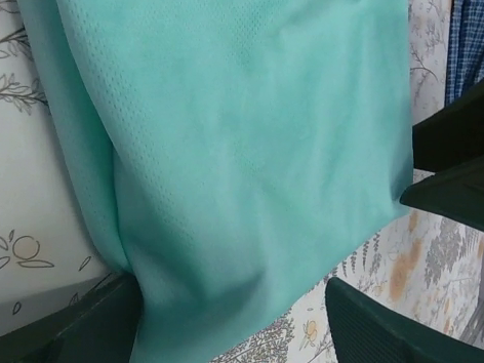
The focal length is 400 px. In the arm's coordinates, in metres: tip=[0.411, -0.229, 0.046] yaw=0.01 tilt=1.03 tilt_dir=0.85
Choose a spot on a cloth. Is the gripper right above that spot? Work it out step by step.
Cloth: at (233, 121)
Spot straight below the gripper: (229, 284)
Offset right in the image: about 0.009 m
Offset up in the image: about 0.059 m
Image right, in the arm's axes = (cos(yaw), sin(yaw)) = (cos(0.01), sin(0.01)) = (1.000, 0.010)
Image up, in the arm's axes = (-sin(yaw), cos(yaw)) = (-0.010, 1.000)
Move = offset right * image right + offset up * image up = 0.009 * (1.000, 0.010) + 0.059 * (-0.010, 1.000) = (0.008, 0.059) m
New position = tip + move = (0.411, -0.229) + (0.008, 0.059) = (0.419, -0.170) m
Distance to move = sqrt(0.008^2 + 0.059^2) = 0.060 m
Lined up (within 0.02 m)? 0.060 >= 0.02, so no
